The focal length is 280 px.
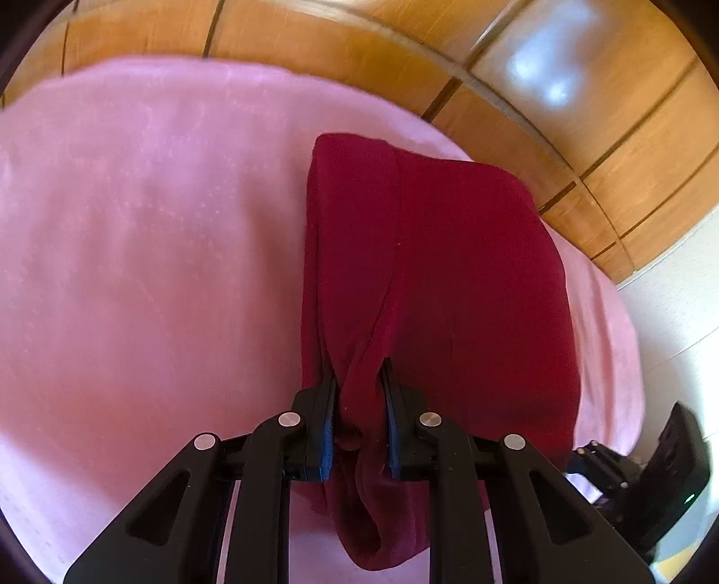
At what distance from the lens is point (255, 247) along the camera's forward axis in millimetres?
169

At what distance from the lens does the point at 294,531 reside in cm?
10.3

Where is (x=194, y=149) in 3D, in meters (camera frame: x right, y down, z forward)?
(-0.141, -0.130, 0.181)

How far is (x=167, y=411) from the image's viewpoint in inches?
4.15

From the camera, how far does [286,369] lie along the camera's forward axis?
0.14m

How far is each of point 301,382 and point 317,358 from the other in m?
0.03

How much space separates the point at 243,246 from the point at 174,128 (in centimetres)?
16.3

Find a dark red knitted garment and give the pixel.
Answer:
(450, 270)

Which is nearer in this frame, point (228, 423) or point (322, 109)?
point (228, 423)

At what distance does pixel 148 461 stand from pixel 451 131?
626 mm

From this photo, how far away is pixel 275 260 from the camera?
0.17 meters

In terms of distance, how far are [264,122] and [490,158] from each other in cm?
48.7

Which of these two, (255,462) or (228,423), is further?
(228,423)

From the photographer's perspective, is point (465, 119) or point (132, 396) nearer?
point (132, 396)

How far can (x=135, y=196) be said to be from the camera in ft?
0.47

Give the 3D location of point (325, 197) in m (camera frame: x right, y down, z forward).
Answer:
(-0.021, -0.064, 0.163)

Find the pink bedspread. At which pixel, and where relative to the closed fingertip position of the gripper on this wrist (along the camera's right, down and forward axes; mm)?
[157,270], offset (-118, -53, 1)

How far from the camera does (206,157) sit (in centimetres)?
18.3

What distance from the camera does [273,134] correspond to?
231 mm
